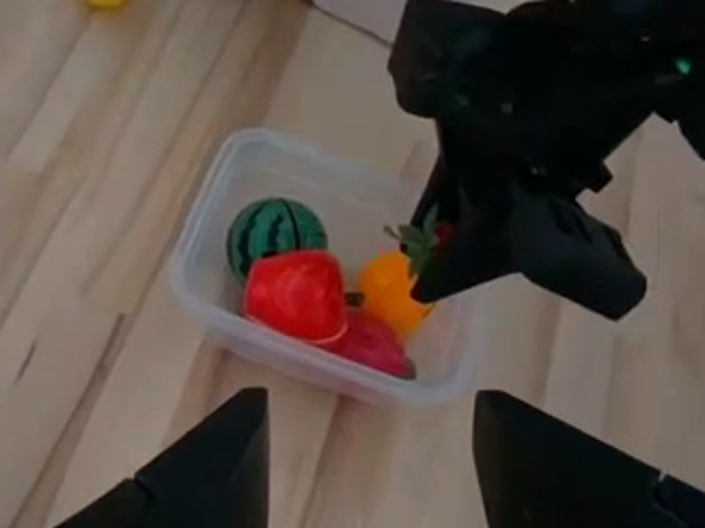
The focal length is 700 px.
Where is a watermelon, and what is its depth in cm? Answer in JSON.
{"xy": [274, 227], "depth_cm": 41.0}
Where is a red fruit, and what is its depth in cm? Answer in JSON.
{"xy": [294, 289], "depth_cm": 37.4}
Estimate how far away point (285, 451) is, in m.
0.431
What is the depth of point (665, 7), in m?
0.241
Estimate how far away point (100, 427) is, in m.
0.409
